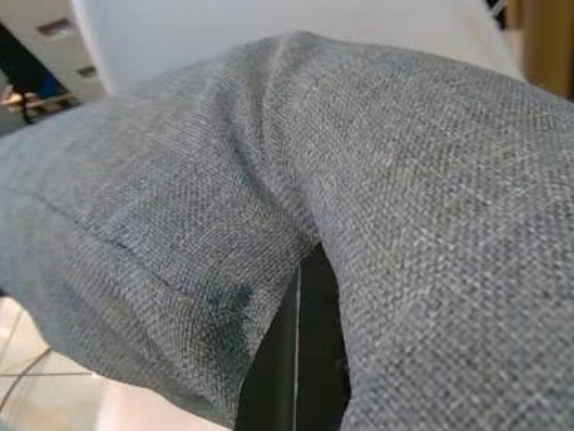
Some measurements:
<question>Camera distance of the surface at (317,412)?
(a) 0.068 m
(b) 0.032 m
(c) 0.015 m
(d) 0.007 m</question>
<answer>a</answer>
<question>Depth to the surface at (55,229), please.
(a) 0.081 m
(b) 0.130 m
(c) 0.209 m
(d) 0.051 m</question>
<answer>b</answer>
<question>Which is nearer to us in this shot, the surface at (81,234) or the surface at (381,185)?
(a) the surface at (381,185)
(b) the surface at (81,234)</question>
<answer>a</answer>
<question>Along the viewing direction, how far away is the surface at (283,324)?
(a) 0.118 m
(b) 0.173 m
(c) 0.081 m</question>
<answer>c</answer>
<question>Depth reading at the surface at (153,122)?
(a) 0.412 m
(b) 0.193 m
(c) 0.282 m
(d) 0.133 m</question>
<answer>d</answer>
